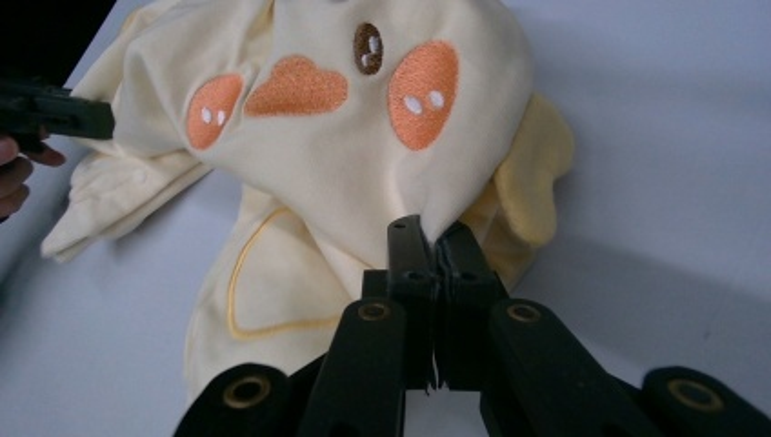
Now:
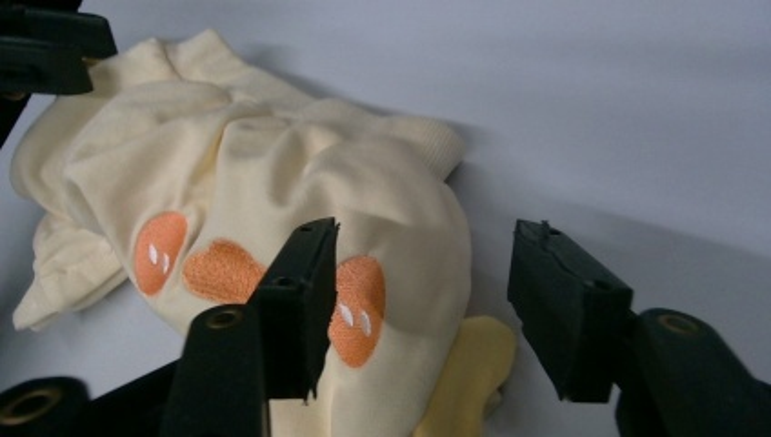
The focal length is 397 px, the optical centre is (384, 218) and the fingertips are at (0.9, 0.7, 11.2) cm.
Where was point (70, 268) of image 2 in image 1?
[103, 196]
